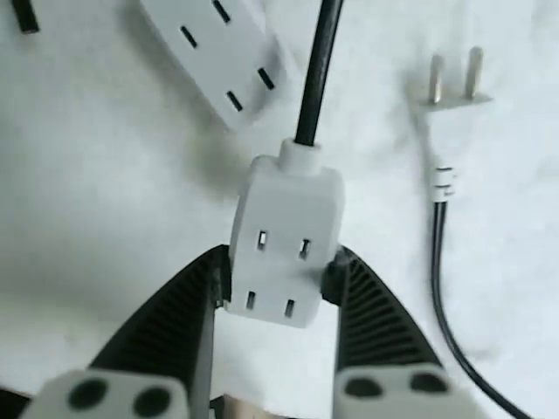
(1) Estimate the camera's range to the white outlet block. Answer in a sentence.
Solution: The distance from the camera to the white outlet block is 11.8 centimetres.
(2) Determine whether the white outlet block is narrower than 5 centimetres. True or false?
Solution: true
